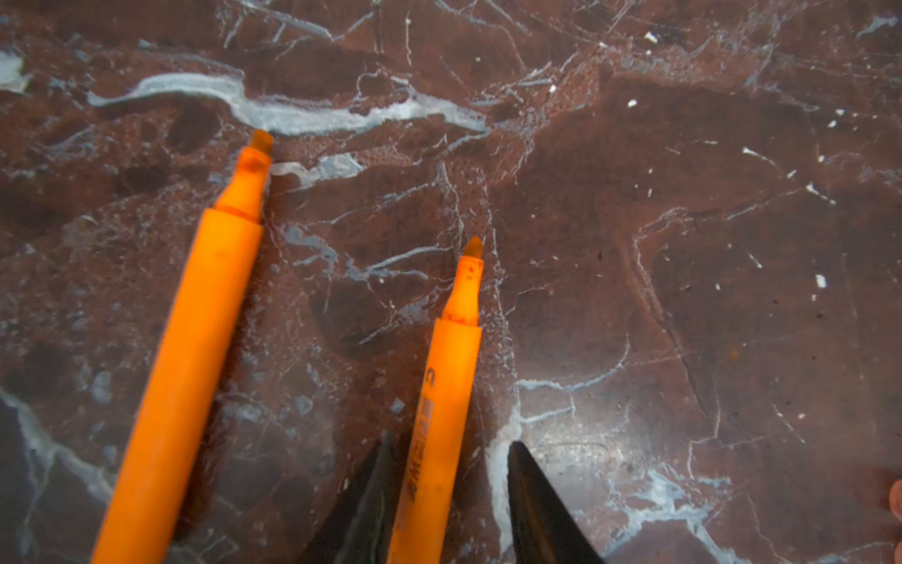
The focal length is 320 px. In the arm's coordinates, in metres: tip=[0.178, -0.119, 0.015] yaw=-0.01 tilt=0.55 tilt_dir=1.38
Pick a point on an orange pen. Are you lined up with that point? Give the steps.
Orange pen: pixel (142, 512)
Where the gripper would land: (446, 463)
Gap right in the image: about -0.082 m
Gap up in the image: about -0.007 m
Image right, in the arm's axes = (cos(yaw), sin(yaw)) = (cos(-0.01), sin(-0.01)) = (1.000, -0.010)
Image up, in the arm's axes = (-sin(yaw), cos(yaw)) = (0.010, 1.000)
Move = gap right * image right + gap up * image up = -0.082 * (1.000, -0.010) + (-0.007) * (0.010, 1.000) = (-0.082, -0.006) m
New position = tip + move = (0.178, -0.119) + (-0.082, -0.006) = (0.096, -0.125) m
Distance to move = sqrt((-0.082)^2 + (-0.006)^2) = 0.082 m
Lined up (within 0.02 m)? 0.082 >= 0.02, so no
